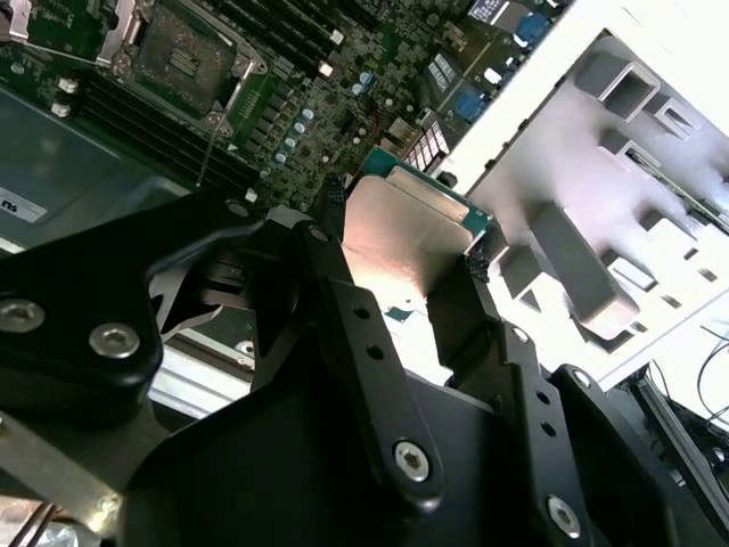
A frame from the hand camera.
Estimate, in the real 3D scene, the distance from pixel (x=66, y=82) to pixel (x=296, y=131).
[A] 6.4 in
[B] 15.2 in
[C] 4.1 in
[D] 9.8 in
A
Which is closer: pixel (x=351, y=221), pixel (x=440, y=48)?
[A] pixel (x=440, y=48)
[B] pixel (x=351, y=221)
B
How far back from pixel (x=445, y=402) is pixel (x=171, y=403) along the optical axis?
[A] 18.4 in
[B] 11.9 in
A
